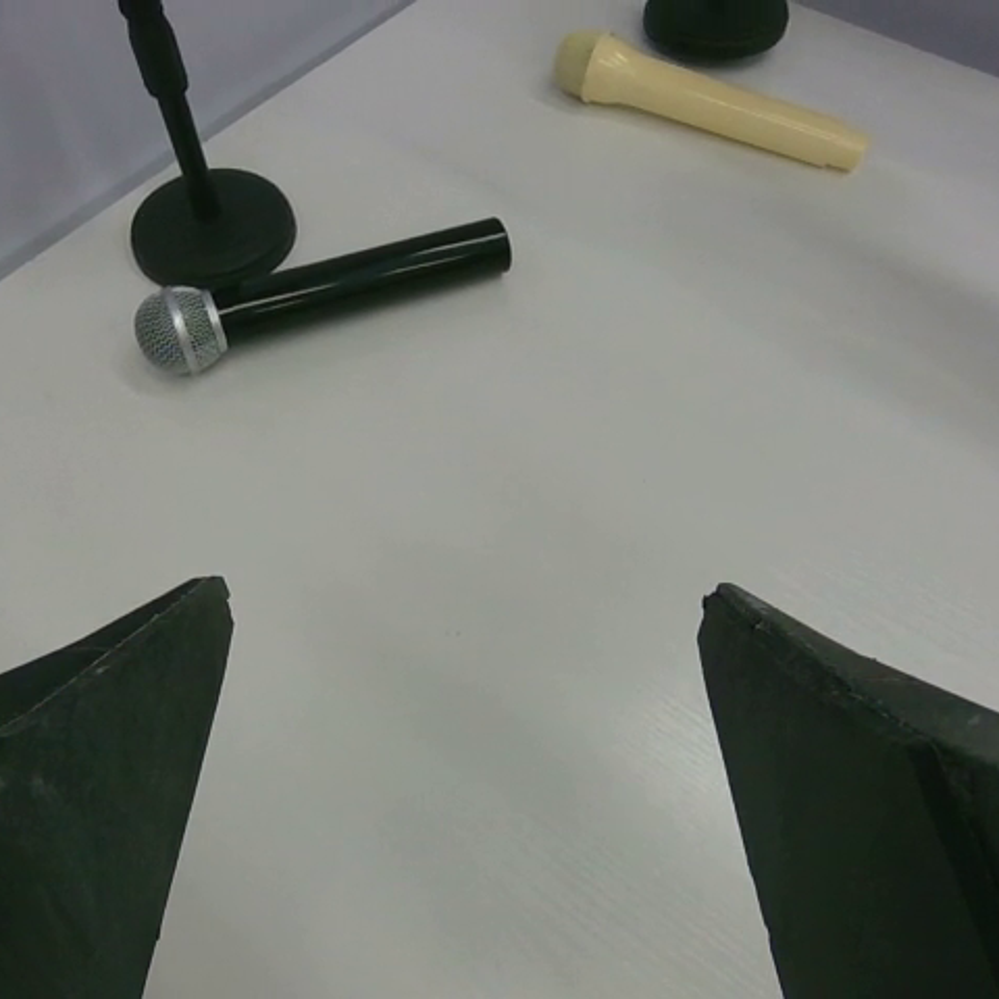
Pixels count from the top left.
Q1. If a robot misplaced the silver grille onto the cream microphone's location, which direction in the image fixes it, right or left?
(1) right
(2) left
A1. 2

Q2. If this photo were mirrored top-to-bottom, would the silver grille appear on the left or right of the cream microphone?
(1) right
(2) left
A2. 2

